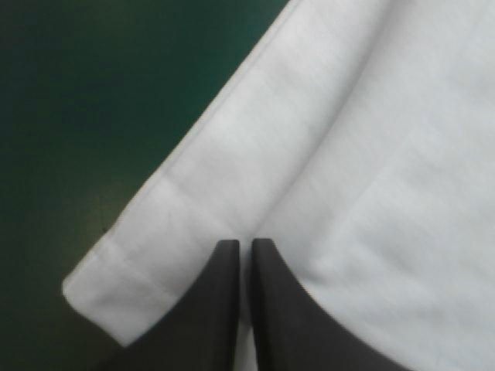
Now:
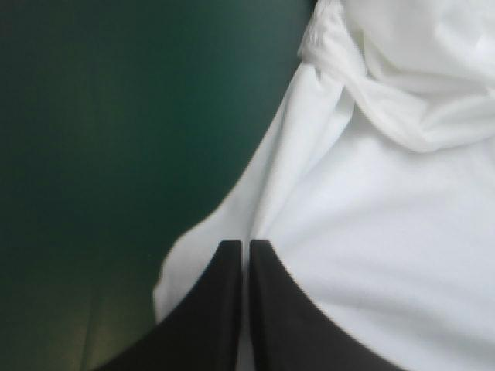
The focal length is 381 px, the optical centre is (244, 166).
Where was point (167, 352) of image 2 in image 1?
on the gripper
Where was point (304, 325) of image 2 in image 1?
on the gripper
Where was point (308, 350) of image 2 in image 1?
on the gripper
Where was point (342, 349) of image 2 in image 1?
on the gripper
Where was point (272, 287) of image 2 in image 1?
on the gripper
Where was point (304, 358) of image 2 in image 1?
on the gripper
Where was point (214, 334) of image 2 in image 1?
on the gripper
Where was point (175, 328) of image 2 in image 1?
on the gripper
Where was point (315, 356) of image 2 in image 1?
on the gripper
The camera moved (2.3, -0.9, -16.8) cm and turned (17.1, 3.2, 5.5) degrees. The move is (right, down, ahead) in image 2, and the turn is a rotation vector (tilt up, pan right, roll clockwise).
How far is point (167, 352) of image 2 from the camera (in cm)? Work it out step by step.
In image 1: it moves with the camera, so can't triangulate
Depth by eye ~ 6.3 cm
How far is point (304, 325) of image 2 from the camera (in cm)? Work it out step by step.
In image 1: it moves with the camera, so can't triangulate
Depth by eye ~ 7.2 cm
